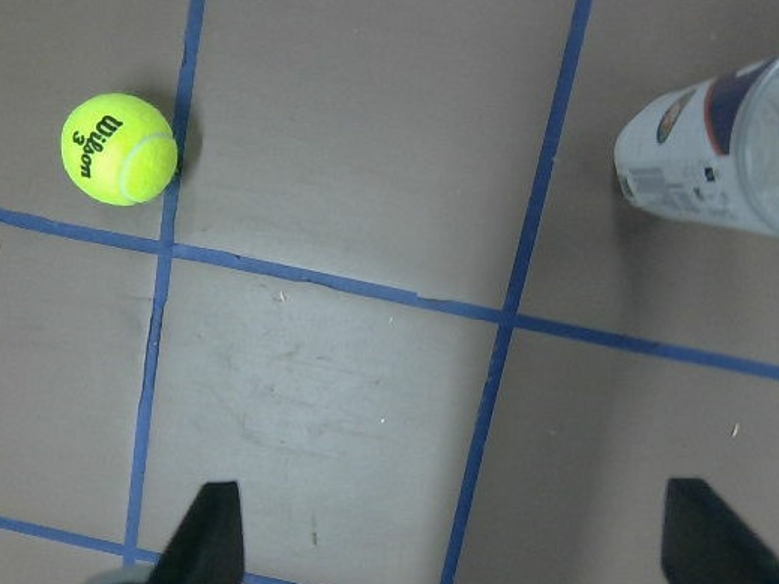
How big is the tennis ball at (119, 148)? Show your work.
Physical size ≈ 6.4 cm
Edge pixels: (119, 93), (119, 204)
Size in the image = 204 − 93 = 111 px
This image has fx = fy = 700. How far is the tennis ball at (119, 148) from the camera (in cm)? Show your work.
Depth = focal length × physical size ÷ size in the image = 700 × 6.4 ÷ 111 = 40.4 cm
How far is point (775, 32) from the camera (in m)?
0.419
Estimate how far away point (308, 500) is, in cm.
50.6
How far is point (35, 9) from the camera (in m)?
0.447
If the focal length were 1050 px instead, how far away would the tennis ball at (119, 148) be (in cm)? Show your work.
Depth = focal length × physical size ÷ size in the image = 1050 × 6.4 ÷ 111 = 60.5 cm
